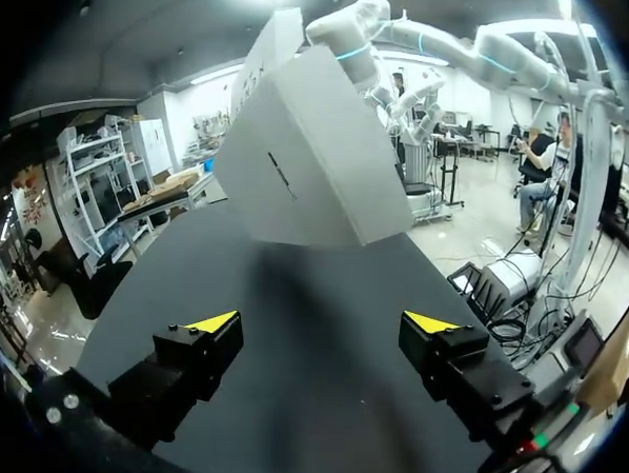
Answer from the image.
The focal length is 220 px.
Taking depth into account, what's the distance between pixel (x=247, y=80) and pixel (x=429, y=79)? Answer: ~137.9 cm.
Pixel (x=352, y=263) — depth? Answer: ~35.9 cm.
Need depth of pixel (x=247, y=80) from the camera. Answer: ~22.7 cm.
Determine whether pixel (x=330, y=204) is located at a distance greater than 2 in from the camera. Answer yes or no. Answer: Yes.
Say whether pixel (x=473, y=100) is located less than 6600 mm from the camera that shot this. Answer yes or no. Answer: Yes.
